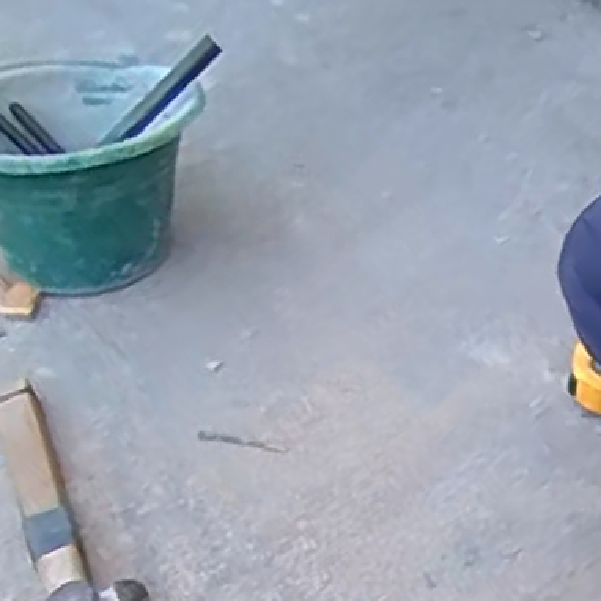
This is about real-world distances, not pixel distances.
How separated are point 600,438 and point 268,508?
26.9 centimetres

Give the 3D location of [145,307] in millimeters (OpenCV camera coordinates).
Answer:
(-150, 7, 1001)

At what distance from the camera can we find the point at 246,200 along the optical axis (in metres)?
1.16

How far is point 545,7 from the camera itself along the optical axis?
1.60 meters

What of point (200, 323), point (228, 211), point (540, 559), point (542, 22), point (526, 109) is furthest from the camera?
point (542, 22)

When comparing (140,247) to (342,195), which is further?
(342,195)

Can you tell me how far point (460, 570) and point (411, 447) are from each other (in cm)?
12.3

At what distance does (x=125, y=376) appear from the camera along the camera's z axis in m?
0.90

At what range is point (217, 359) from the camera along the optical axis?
3.008 feet

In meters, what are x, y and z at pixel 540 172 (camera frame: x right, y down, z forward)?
(0.266, -0.141, 1.153)

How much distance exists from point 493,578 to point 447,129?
27.87 inches

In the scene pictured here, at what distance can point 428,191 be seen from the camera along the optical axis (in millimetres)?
1172

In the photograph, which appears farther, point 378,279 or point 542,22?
point 542,22

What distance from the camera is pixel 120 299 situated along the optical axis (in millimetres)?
1012

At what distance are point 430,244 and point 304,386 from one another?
26.3 cm

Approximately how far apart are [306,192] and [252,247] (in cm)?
12.3

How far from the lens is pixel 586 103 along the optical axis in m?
1.29

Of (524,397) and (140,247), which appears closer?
(524,397)

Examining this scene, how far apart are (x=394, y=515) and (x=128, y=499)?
20.6 cm

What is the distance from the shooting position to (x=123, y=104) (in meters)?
1.13

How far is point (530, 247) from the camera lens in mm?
1048

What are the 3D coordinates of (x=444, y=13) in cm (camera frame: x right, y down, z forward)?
(21.9, -43.4, 160.9)

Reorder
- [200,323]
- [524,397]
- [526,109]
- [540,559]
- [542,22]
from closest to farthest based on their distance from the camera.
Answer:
[540,559], [524,397], [200,323], [526,109], [542,22]
